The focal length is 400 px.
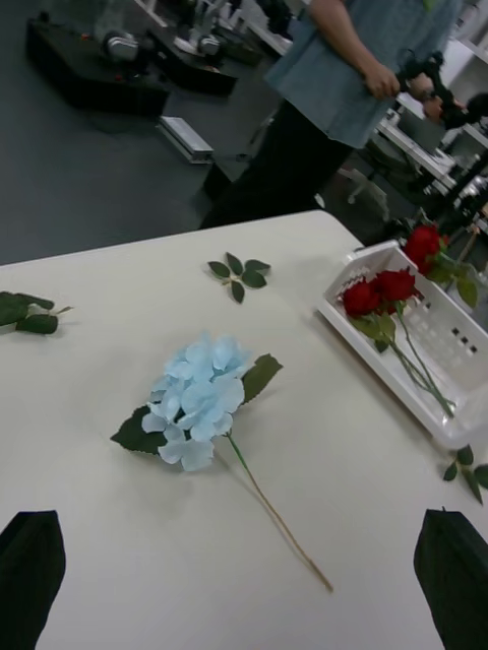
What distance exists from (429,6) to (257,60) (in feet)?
15.498

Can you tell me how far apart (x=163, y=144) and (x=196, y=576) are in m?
2.612

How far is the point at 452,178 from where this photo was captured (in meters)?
2.531

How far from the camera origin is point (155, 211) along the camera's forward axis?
6.691 ft

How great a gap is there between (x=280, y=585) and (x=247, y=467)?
0.124 metres

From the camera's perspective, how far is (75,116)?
7.351 ft

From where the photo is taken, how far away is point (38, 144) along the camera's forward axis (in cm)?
192.0

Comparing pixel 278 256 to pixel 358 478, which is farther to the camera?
pixel 278 256

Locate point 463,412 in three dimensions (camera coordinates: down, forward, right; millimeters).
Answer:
(162, 730, 408)

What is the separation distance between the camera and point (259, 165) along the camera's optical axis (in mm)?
1370

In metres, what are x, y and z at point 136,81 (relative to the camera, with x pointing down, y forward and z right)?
(-1.530, 2.475, -0.658)

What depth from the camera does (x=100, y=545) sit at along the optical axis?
358mm

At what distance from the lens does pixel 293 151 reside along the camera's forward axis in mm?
1289

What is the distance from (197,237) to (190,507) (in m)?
0.481

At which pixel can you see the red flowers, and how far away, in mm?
(391, 295), 758 mm

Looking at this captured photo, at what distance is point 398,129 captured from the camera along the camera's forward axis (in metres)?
2.748

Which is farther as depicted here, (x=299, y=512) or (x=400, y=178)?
(x=400, y=178)

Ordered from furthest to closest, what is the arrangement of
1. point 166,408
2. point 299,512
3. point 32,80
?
point 32,80
point 299,512
point 166,408
